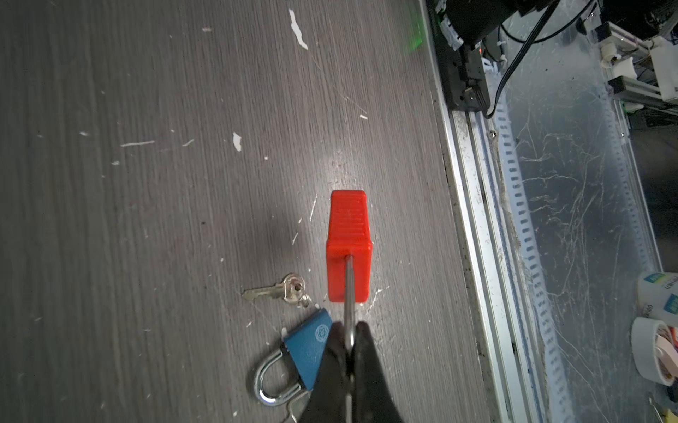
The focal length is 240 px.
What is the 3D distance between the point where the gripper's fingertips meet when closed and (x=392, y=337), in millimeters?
136

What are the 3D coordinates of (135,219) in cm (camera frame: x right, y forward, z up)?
(-12.9, 14.3, -1.0)

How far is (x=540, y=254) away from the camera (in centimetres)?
31.5

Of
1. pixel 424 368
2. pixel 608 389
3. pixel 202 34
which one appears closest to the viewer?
pixel 202 34

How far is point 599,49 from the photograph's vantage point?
51.8 centimetres

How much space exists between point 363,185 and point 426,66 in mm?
165

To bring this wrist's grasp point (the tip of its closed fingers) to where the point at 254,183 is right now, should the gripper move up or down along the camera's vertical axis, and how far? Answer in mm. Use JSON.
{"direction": "up", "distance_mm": 64}

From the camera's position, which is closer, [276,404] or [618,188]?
[276,404]

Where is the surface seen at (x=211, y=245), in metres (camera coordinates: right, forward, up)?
(-0.091, 0.158, -0.027)

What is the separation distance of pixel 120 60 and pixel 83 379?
0.174 m

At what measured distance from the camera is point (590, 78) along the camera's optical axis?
0.473 metres

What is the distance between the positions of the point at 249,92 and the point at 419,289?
220 millimetres

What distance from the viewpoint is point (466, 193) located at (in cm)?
27.7

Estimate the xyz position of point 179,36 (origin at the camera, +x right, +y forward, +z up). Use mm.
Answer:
(-120, 167, 110)

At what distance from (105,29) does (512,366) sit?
45.5 cm

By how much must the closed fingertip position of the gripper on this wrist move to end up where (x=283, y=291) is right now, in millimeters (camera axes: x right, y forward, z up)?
(-46, 79, -10)

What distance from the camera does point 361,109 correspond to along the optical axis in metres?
0.227

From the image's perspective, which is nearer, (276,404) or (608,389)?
(276,404)

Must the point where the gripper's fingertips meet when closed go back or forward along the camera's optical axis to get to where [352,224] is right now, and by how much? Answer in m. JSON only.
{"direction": "forward", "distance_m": 0.021}

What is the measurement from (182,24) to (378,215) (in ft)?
0.667

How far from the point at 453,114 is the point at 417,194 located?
0.376 feet

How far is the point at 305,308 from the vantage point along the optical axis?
179 mm

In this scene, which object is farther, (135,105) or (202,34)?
(202,34)

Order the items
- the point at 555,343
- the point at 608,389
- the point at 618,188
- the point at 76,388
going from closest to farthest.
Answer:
the point at 76,388 → the point at 555,343 → the point at 608,389 → the point at 618,188

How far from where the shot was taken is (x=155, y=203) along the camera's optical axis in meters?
0.148

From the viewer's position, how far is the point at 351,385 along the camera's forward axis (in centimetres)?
6.8

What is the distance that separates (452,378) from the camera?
0.759ft
